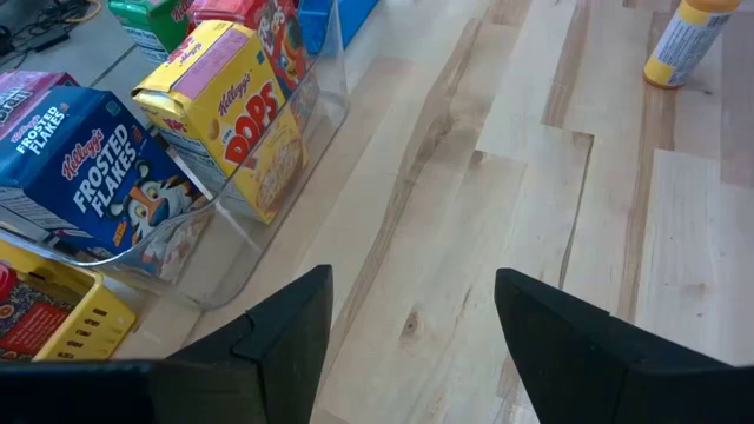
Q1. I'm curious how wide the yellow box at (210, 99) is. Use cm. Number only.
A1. 7.9

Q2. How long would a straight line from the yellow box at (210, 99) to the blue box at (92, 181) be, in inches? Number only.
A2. 3.2

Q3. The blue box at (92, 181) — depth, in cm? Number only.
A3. 21.1

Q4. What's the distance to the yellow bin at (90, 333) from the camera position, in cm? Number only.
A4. 23.7

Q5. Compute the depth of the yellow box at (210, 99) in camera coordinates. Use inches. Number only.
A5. 8.3

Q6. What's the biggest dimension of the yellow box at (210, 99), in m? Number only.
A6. 0.122

